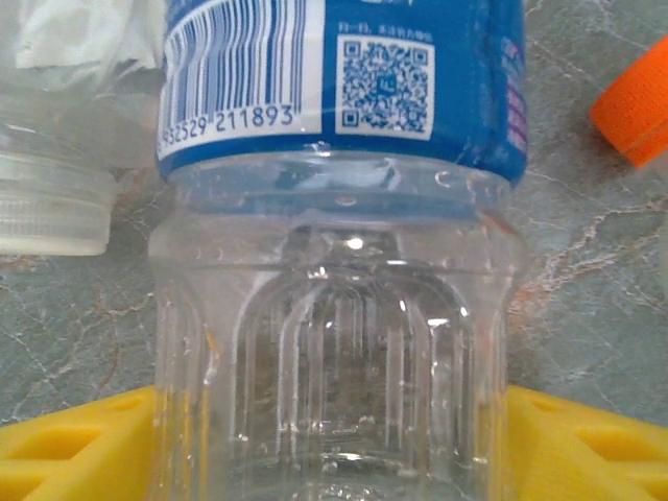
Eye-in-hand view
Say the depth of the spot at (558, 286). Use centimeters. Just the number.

10.2

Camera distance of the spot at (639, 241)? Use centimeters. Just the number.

10.0

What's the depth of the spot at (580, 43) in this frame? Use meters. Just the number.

0.104

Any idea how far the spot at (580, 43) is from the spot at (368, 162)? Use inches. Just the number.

3.2

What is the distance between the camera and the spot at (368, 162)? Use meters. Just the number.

0.065

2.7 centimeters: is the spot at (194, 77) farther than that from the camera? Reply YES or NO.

YES

